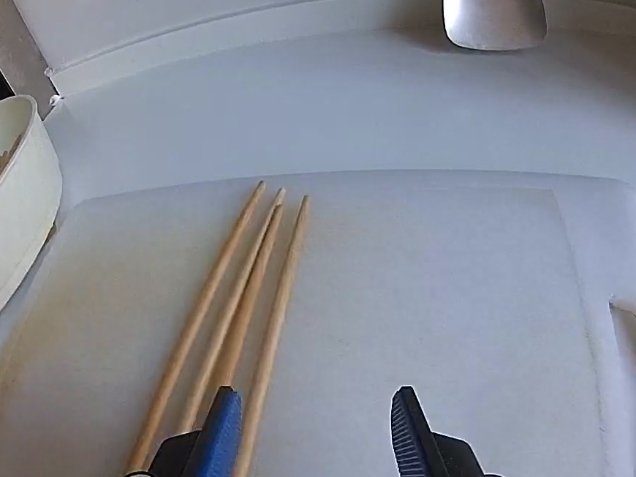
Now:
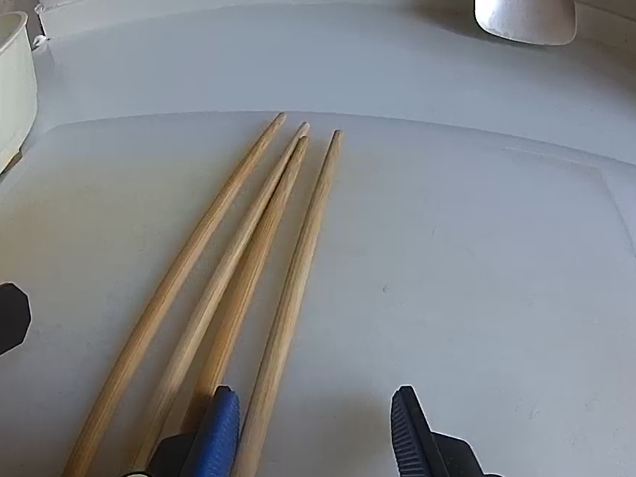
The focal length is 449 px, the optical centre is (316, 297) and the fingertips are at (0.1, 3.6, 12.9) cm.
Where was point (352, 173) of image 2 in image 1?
[320, 234]
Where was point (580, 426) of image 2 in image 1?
[500, 444]
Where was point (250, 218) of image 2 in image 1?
[239, 284]
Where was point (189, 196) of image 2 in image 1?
[191, 268]
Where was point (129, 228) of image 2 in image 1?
[149, 299]
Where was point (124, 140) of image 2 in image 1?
[139, 214]
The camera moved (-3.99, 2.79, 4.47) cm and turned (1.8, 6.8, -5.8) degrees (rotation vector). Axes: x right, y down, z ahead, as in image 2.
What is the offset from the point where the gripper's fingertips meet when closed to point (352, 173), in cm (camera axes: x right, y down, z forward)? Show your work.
Same point in image 1: (320, 234)
Lens distortion: small
With the camera's turn undone = (320, 234) rotated by (-1.8, -6.8, 5.8) degrees = (272, 246)
Disparity in x = 272 - 352 = -80 px
Pixels from centre = 272 - 316 = -44 px
Depth = (focal length × move right - pixels from centre × move ahead) / disparity = (449 × (-3.99) - (-44) × 4.47) / (-80) = (-1791.51 - (-196.68)) / (-80) = -1594.83 / (-80) = 19.9 cm
Right of the camera = (x - centre x) × depth / focal length = (352 - 316) × 19.9 / 449 = 1.6 cm
Down from the camera = (y - centre y) × depth / focal length = (173 - 297) × 19.9 / 449 = -5.5 cm
From the fingertips = (right, down, depth) - fingertips = (1.6, -5.5, 19.9) - (0.1, 3.6, 12.9) = (1.5, -9.1, 7.0) cm
Between the fingers? no
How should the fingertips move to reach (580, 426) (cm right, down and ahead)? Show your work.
Same point in image 1: (500, 444)
Lens distortion: too large to triangulate
Estimated depth ≈ 12.3 cm
Right of the camera ≈ 8.5 cm
Down from the camera ≈ 4.2 cm
From the fingertips = (right, down, depth) - fingertips = (8.5, 4.2, 12.3) - (0.1, 3.6, 12.9) = (8.4, 0.6, -0.6) cm
Between the fingers? no
